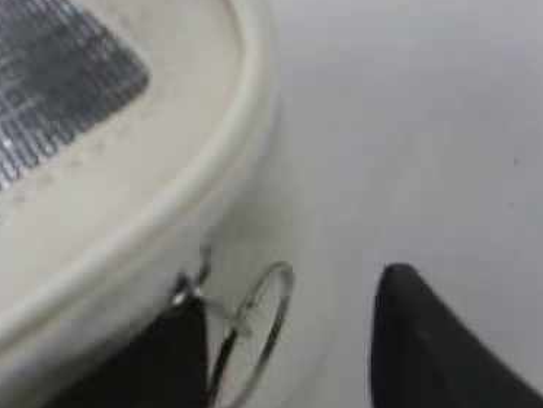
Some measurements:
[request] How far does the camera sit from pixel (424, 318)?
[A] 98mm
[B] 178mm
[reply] [A] 98mm
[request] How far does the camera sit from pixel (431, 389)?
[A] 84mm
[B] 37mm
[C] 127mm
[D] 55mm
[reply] [A] 84mm
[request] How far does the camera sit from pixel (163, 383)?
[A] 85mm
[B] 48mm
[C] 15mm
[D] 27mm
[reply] [A] 85mm
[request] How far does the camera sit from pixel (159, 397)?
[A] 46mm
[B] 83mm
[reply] [B] 83mm
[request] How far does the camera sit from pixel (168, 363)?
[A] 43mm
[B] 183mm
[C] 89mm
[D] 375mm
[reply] [C] 89mm
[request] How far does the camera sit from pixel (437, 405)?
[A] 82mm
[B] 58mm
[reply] [A] 82mm
